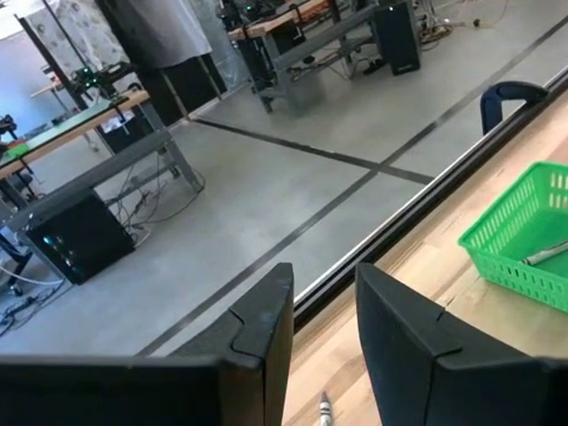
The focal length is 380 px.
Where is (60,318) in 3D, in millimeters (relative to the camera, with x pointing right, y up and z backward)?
(-1407, -669, -2430)

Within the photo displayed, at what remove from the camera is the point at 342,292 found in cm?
45.5

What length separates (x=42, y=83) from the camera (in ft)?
12.803

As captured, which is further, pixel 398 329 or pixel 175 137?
pixel 175 137

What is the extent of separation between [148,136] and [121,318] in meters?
1.381

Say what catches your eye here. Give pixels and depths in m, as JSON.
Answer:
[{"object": "green basket", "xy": [562, 238], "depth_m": 0.386}]

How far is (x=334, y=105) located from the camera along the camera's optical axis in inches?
140.03

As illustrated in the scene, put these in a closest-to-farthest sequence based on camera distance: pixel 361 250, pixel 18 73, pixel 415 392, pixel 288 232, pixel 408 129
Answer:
pixel 415 392, pixel 361 250, pixel 288 232, pixel 408 129, pixel 18 73

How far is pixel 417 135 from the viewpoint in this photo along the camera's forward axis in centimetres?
250.5

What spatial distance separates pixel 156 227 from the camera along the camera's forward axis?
2.939m

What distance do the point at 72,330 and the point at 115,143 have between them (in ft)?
6.276

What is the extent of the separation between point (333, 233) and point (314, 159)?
3.147 feet

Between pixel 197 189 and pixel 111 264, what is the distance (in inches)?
34.55

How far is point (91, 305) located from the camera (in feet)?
7.914

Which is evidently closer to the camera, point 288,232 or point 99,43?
point 288,232

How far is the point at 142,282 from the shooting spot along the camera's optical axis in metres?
2.388

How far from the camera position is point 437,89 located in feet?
9.721

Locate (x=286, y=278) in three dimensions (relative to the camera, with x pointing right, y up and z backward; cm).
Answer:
(0.1, -1.6, -9.2)
